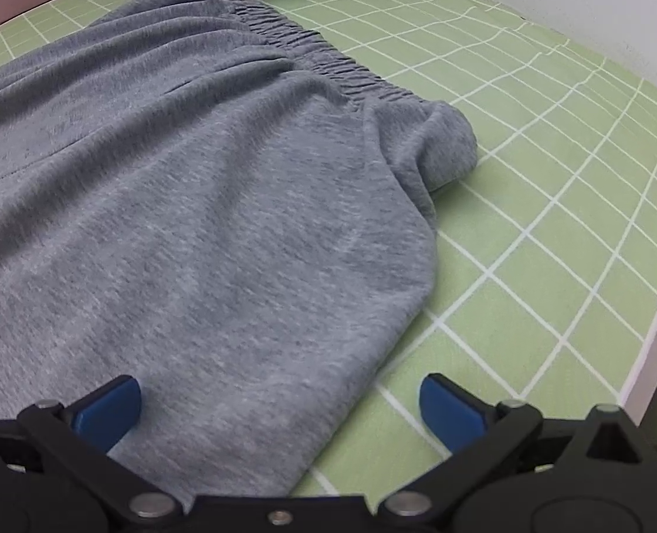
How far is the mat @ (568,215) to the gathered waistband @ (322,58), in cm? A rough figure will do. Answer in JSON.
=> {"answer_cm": 19}
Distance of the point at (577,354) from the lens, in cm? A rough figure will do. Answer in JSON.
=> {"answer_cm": 17}
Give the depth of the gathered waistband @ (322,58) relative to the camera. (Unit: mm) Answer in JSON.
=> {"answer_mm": 274}
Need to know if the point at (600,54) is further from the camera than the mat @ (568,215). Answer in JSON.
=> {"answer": true}
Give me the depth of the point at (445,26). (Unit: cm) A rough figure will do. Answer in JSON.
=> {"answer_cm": 37}
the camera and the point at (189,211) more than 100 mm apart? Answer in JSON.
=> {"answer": true}
